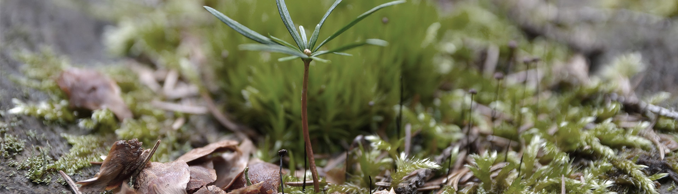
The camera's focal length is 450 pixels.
depth to the dry plant debris seen at column 93, row 91 ... 10.8 cm.
the dry plant debris seen at column 93, row 91 distance from the thin dark seta seen at column 522, row 105 ... 10.7 cm.
proximity winner the surface at column 664, row 7 vs the surface at column 589, row 150 ... The surface at column 589, row 150.
